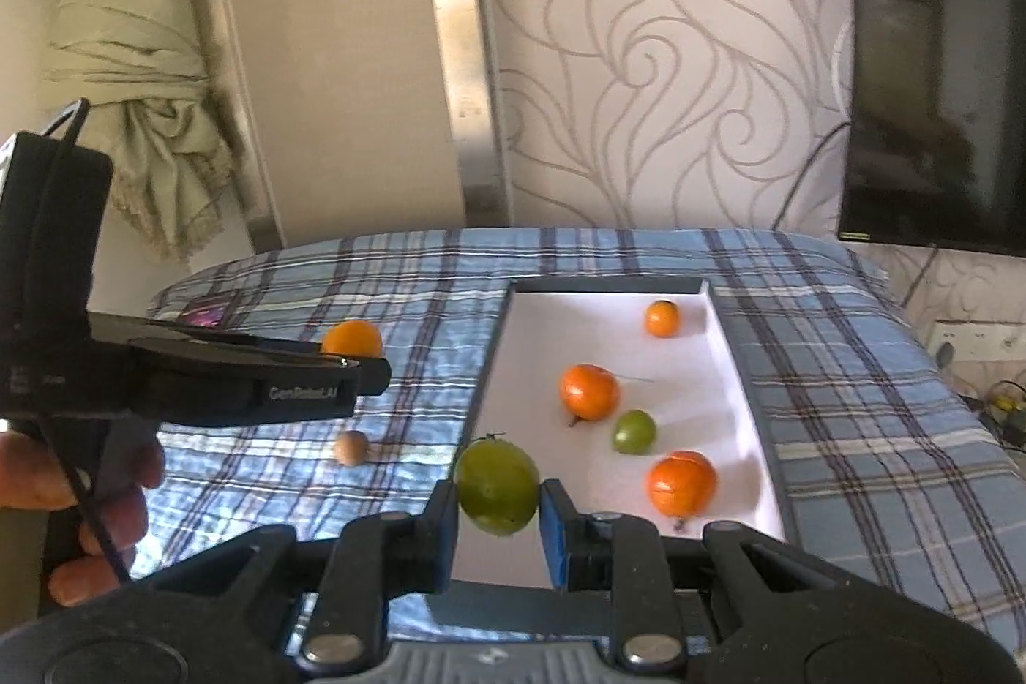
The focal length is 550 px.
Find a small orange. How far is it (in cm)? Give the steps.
Location: (353, 337)
Opposite edges: (324, 336), (381, 338)
Size in pixels = √((381 - 324)² + (338 - 336)²) = 57 px
Real size ≈ 2.8 cm
Depth = focal length × real size / size in pixels = 550 × 2.8 / 57 = 27.0 cm
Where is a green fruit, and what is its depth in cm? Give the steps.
Location: (495, 476)
Opposite edges: (463, 451), (530, 519)
Size in pixels = √((530 - 463)² + (519 - 451)²) = 95 px
Real size ≈ 2.6 cm
Depth = focal length × real size / size in pixels = 550 × 2.6 / 95 = 15.1 cm
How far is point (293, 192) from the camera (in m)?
0.71
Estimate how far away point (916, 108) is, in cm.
47.4
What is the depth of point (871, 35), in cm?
43.8
